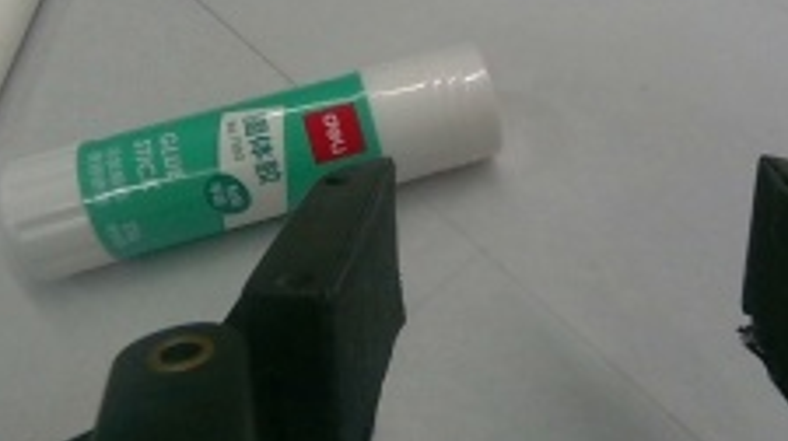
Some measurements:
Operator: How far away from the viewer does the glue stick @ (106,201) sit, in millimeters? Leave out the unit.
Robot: 145
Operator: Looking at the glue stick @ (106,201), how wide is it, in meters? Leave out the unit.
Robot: 0.023
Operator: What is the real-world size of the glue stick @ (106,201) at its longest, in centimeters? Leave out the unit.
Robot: 9.7
